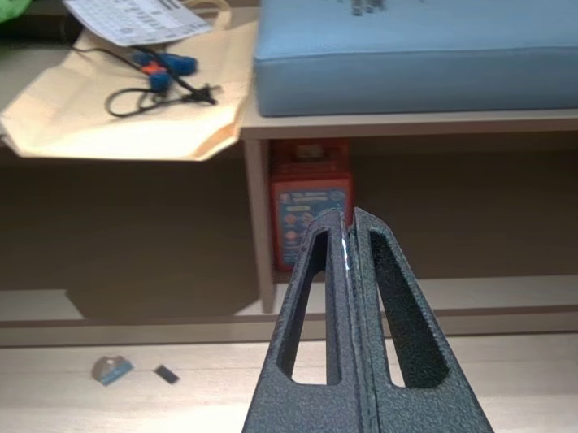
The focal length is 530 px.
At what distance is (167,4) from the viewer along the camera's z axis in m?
0.985

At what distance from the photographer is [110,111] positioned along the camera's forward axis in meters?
0.695

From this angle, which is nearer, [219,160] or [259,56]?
[259,56]

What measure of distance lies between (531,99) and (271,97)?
13.13 inches

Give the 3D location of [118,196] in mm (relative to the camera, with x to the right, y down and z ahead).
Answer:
(-370, -44, 1164)

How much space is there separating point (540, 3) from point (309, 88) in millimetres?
346

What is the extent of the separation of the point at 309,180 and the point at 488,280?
0.373 meters

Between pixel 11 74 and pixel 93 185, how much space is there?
39.1 cm

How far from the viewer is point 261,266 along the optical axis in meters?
0.825

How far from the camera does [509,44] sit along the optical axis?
651 mm

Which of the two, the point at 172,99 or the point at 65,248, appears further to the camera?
the point at 65,248

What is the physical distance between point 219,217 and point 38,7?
48.3cm

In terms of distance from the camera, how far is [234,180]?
1185mm

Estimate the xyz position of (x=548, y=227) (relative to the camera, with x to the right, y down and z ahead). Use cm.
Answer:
(51.6, 2.2, 103.5)

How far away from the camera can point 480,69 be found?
65.8 centimetres

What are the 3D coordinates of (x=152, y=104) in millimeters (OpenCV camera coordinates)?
(-182, -150, 721)

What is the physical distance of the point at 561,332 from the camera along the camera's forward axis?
920 mm

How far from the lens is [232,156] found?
1248mm

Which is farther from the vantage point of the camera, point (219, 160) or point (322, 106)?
point (219, 160)

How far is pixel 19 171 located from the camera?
1253mm

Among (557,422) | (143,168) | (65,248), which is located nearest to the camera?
(557,422)

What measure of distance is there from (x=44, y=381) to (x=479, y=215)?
34.39 inches

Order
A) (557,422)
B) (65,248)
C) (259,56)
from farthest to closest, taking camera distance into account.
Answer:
(65,248)
(557,422)
(259,56)
